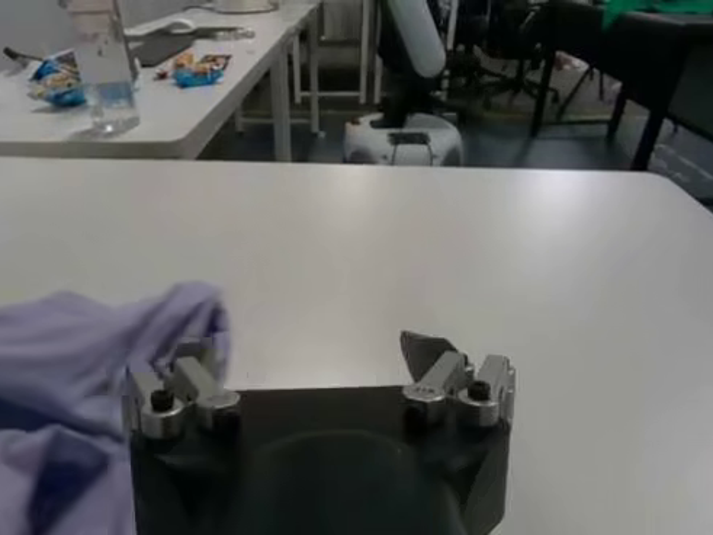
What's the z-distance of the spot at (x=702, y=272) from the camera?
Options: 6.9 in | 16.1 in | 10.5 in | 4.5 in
16.1 in
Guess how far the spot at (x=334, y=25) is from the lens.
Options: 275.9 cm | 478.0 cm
478.0 cm
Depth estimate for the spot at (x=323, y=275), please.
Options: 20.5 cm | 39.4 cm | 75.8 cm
39.4 cm
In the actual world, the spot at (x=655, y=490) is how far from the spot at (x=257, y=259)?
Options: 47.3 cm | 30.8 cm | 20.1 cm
30.8 cm
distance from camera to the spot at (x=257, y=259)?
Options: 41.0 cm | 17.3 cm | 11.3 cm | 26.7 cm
41.0 cm
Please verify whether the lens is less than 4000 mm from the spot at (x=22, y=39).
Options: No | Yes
Yes
